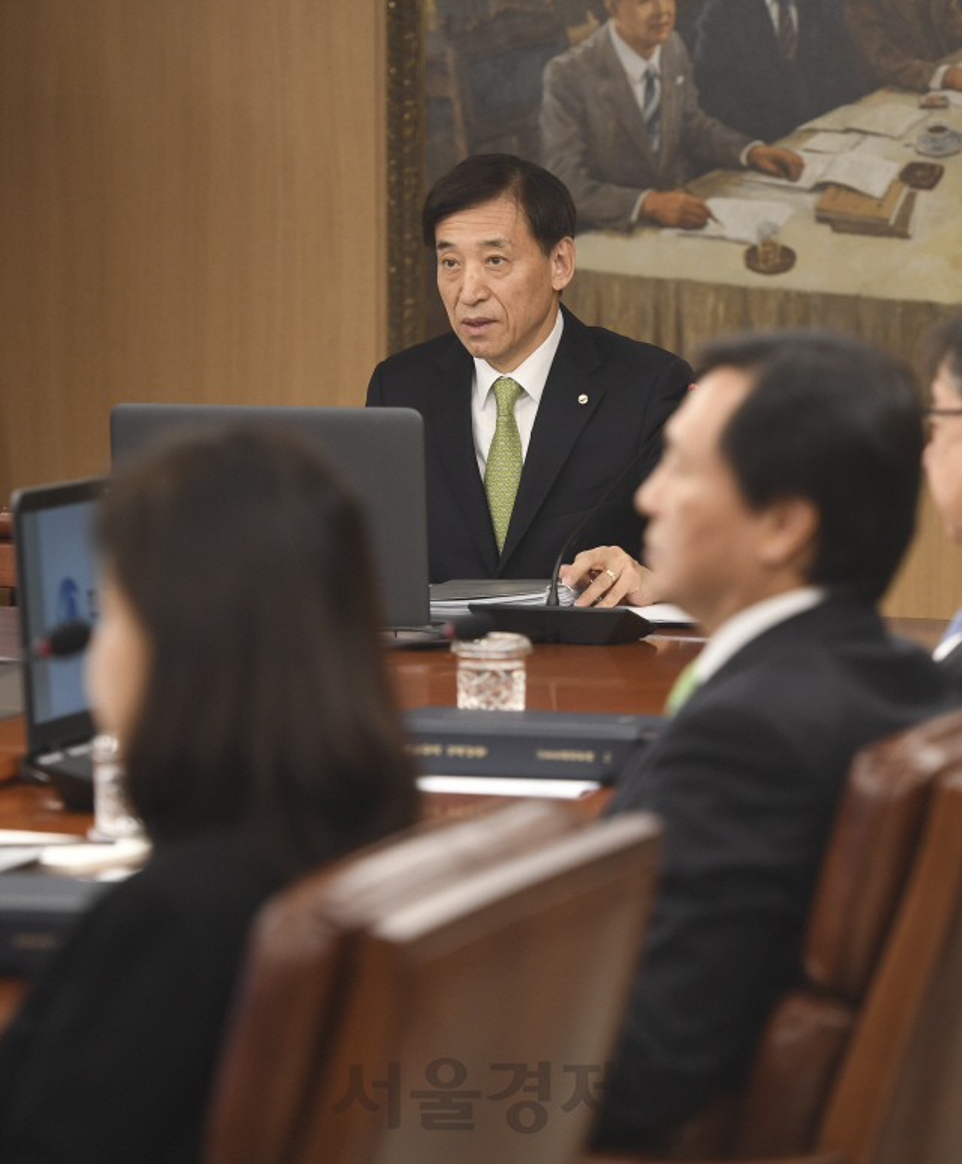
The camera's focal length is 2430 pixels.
To fit around the glass of water seen at <492, 672>, the fingers should spread 0.08 meters.
When the glass of water seen at <492, 672> and the man in dark suit seen at <759, 688> are compared by distance to the camera, the closer is the man in dark suit.
Depth comparison of the paper document seen at <507, 787> and the dark blazer seen at <746, 847>: the farther is the paper document.
